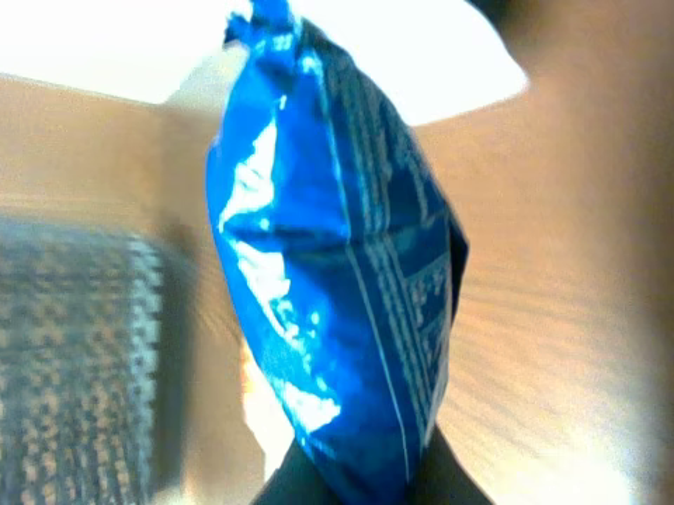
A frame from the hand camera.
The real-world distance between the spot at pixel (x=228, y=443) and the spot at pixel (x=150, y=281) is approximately 22 cm.
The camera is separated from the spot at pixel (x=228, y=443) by 42 cm.
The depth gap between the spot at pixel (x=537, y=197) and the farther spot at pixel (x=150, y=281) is 39 cm.
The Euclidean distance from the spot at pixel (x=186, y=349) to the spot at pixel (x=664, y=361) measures 51 cm.
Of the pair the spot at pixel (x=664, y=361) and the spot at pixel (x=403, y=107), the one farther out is the spot at pixel (x=403, y=107).
